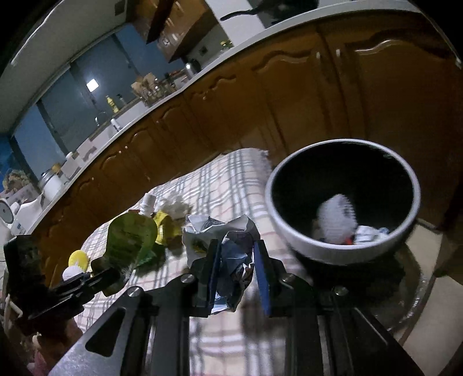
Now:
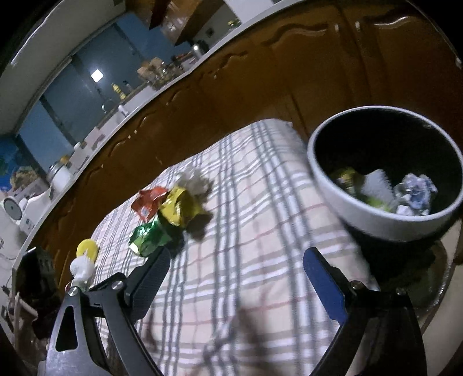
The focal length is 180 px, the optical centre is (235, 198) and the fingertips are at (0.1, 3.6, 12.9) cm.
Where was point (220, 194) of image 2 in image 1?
[197, 218]
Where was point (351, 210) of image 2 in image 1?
[293, 240]
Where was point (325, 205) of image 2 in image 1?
[275, 233]
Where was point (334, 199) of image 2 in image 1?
[281, 230]
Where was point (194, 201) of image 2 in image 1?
[174, 224]
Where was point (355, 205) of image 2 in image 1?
[296, 236]
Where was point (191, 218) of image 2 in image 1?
[171, 238]
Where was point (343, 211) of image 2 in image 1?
[288, 240]
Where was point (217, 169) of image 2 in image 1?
[196, 195]
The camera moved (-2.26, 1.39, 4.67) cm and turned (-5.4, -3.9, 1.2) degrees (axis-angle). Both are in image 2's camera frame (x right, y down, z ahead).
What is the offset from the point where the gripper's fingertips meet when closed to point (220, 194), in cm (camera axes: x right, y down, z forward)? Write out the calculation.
Match in image 1: (197, 218)
Lens distortion: too large to triangulate
Depth ≈ 26.4 cm
Right of the camera = (x - centre x) × depth / focal length = (220 - 235) × 26.4 / 180 = -2.2 cm
Down from the camera = (y - centre y) × depth / focal length = (194 - 198) × 26.4 / 180 = -0.6 cm
From the fingertips = (right, down, depth) - fingertips = (-2.2, -0.6, 26.4) - (0.1, 3.6, 12.9) = (-2.3, -4.2, 13.5) cm
Between the fingers? no
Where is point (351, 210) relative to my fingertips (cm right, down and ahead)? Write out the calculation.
Match in image 1: (293, 240)
Lens distortion: too large to triangulate
Depth ≈ 12.1 cm
Right of the camera ≈ 9.2 cm
Down from the camera ≈ 1.0 cm
From the fingertips = (right, down, depth) - fingertips = (9.2, 1.0, 12.1) - (0.1, 3.6, 12.9) = (9.1, -2.6, -0.8) cm
Between the fingers? no
